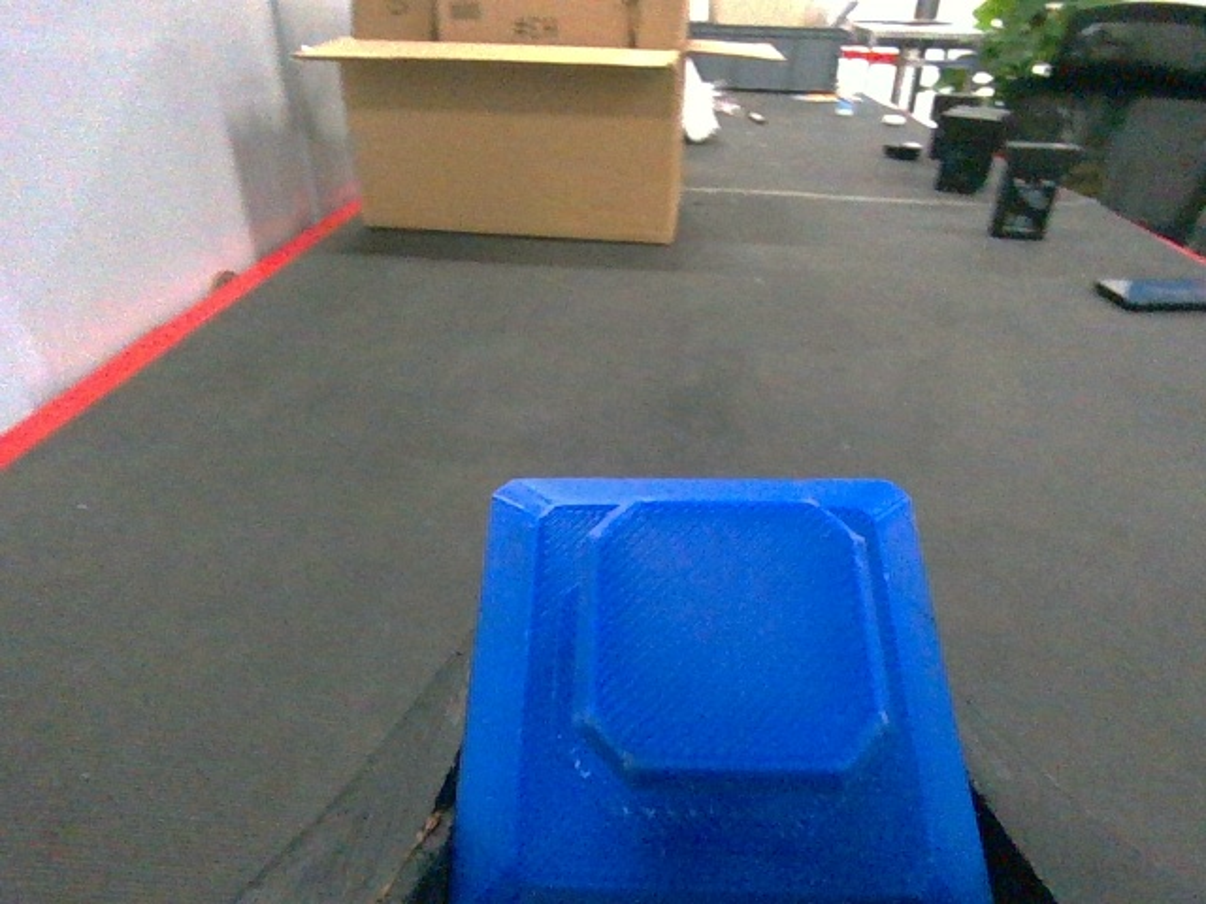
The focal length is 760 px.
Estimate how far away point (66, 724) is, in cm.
38.2
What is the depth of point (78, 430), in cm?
62.9
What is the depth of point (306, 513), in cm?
53.7
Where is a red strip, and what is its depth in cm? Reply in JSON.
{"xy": [164, 338], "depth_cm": 82.0}
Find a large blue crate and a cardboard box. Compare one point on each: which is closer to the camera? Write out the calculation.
Large blue crate: at (713, 724), depth ≈ 6.4 cm
Cardboard box: at (605, 32), depth ≈ 98.0 cm
Depths: 6.4 < 98.0
Closer to the camera: large blue crate
